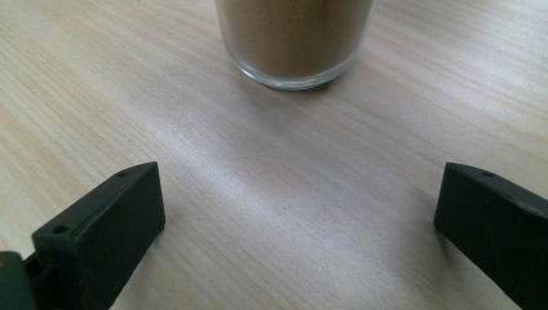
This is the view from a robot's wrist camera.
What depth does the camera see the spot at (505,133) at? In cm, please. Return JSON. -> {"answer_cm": 9.9}
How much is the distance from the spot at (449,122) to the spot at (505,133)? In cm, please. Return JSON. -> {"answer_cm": 2.0}
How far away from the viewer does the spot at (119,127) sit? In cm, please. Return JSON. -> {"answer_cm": 10.0}
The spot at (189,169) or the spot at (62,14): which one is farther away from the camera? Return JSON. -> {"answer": "spot at (62,14)"}
